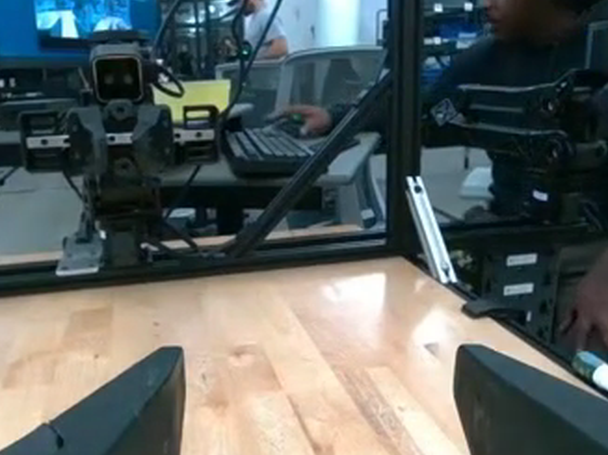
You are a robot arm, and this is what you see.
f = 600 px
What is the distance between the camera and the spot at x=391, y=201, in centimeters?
The spot at x=391, y=201 sits about 79.6 centimeters away.
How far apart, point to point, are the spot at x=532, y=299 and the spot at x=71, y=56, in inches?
~37.9 inches
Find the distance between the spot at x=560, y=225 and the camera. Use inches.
It's about 34.0 inches away.
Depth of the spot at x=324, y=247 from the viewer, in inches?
About 31.3 inches from the camera.
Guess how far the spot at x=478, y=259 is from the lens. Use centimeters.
The spot at x=478, y=259 sits about 84.0 centimeters away.
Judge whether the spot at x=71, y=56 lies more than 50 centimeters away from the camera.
Yes
